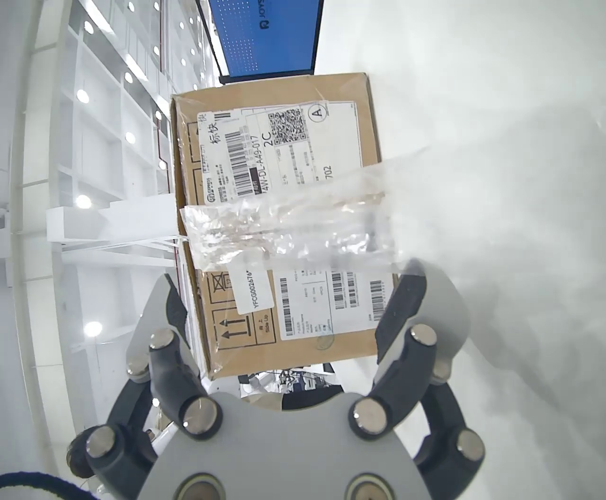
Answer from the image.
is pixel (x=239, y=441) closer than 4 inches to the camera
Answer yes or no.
yes
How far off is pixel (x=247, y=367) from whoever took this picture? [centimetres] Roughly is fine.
~18 centimetres
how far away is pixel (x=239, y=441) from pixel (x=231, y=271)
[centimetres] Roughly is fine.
~13 centimetres
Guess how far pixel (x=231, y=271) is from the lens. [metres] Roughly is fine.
~0.18 metres
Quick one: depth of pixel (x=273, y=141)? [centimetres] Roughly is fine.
~18 centimetres
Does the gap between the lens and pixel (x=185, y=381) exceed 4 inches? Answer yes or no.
no
